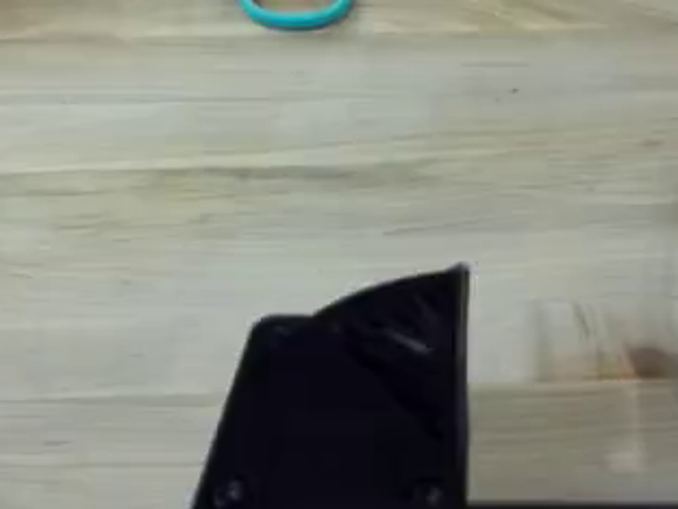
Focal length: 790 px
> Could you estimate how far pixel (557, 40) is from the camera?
500 millimetres
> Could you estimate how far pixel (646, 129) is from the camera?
476 millimetres
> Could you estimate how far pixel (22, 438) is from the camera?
485 millimetres
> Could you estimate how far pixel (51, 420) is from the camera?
485 millimetres
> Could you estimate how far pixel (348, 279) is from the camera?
479 millimetres
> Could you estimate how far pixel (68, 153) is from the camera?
526 millimetres
